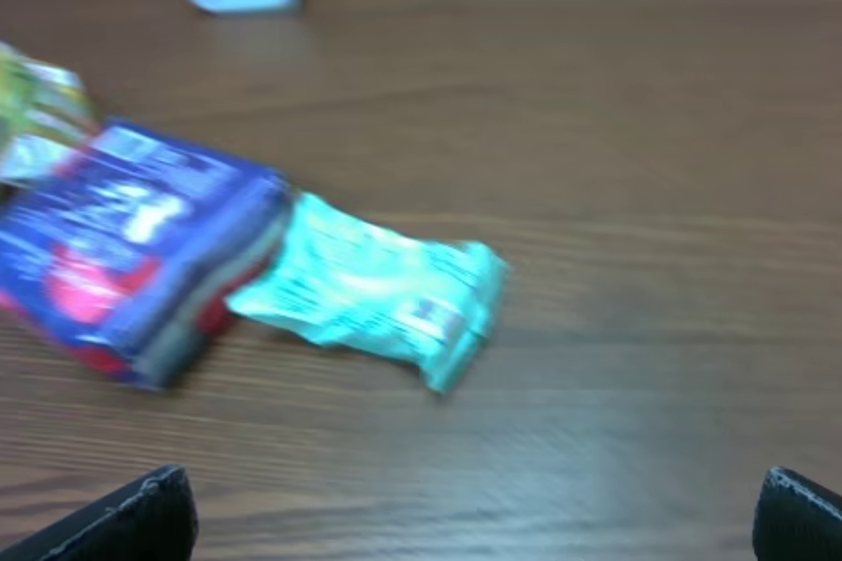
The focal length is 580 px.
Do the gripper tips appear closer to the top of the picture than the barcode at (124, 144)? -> no
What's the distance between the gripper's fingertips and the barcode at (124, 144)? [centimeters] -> 31.5
